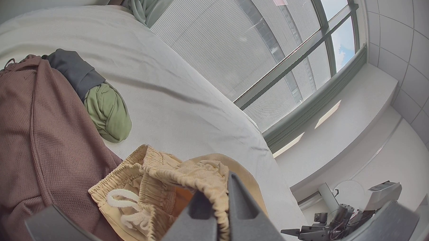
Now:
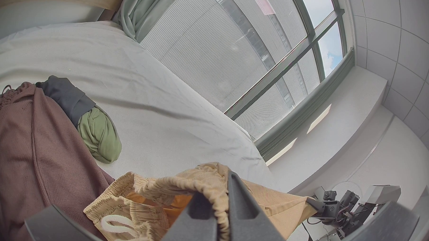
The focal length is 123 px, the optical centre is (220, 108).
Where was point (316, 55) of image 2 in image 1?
[329, 48]
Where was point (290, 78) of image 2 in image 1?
[299, 72]
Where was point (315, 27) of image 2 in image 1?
[329, 20]
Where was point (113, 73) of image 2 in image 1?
[124, 53]
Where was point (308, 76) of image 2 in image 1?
[318, 71]
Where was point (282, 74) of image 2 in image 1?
[291, 68]
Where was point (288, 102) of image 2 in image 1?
[296, 96]
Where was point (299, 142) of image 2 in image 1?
[306, 137]
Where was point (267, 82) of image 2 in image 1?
[278, 72]
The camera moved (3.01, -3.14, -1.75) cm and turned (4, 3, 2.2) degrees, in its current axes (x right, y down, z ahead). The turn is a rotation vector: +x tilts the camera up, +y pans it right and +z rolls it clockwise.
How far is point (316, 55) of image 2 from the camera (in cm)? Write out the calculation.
Match in image 1: (329, 48)
Lens distortion: too large to triangulate
Depth ≈ 149.2 cm
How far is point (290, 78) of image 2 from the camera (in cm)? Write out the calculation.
Match in image 1: (299, 72)
Lens distortion: too large to triangulate
Depth ≈ 152.9 cm
